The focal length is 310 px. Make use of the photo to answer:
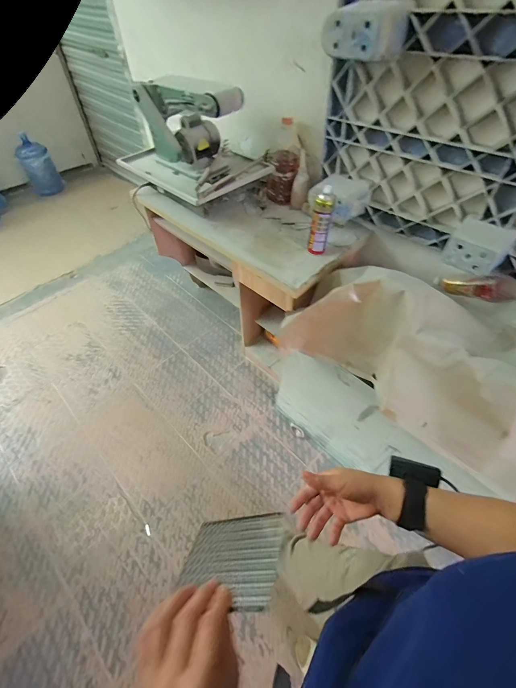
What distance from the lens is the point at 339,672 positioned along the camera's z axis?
1.098 ft

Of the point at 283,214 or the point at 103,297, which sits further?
the point at 103,297

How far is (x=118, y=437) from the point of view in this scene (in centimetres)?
142.8

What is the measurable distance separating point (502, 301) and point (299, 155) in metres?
0.855

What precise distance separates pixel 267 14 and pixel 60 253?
1933 millimetres

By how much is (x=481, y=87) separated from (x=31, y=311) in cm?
224.0

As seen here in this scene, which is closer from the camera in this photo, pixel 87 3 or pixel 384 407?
pixel 384 407

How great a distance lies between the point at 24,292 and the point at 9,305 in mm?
176

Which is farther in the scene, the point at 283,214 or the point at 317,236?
the point at 283,214

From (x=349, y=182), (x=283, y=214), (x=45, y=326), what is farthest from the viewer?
(x=45, y=326)

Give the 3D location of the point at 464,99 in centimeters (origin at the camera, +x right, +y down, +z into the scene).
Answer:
(51.0, -60.3, 76.2)

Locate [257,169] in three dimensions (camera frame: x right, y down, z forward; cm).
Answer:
(-0.1, -69.2, 122.2)

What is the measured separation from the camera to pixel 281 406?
4.735ft

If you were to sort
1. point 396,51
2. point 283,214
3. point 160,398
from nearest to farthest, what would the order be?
1. point 396,51
2. point 283,214
3. point 160,398

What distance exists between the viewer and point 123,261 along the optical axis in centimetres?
218.5

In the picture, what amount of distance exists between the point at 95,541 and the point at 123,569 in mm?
160

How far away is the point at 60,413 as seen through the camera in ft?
4.913

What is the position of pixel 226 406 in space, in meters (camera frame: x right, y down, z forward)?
(-0.154, 0.302, 1.501)

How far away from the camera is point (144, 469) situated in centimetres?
133.2

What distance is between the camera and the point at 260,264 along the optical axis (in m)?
1.046

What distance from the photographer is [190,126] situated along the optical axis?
108.3 centimetres

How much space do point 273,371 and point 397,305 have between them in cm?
79.7

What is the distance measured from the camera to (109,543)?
118.4cm
